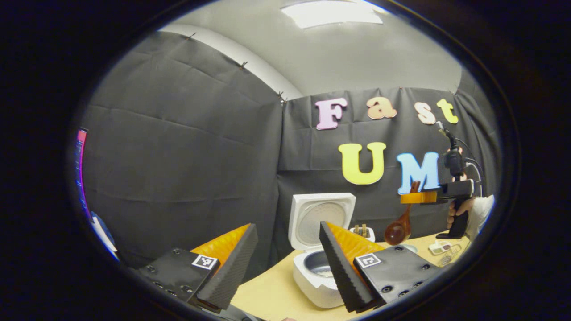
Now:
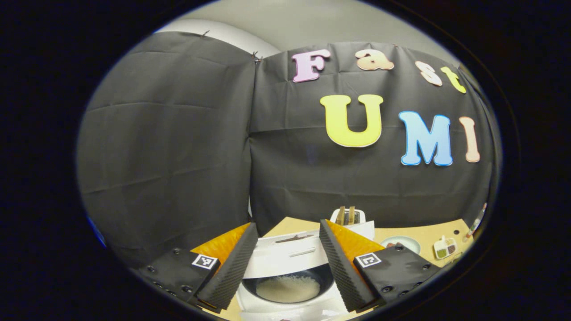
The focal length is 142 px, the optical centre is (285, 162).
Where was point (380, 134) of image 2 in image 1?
[382, 174]
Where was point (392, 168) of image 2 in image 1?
[391, 197]
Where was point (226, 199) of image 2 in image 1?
[256, 224]
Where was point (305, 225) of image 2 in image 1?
hidden
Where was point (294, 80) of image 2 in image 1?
[317, 127]
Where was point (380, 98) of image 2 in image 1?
[384, 145]
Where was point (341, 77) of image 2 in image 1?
[355, 127]
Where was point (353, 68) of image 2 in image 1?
[364, 118]
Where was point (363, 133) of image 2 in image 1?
[370, 174]
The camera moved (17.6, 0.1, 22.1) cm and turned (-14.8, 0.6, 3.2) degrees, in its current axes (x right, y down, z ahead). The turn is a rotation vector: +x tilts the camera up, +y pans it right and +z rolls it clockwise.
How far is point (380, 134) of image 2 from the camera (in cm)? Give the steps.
Same point in image 1: (382, 174)
Lens distortion: too large to triangulate
Depth: about 58.7 cm
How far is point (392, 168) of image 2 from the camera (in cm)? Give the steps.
Same point in image 1: (391, 197)
Lens distortion: too large to triangulate
Depth: about 56.1 cm
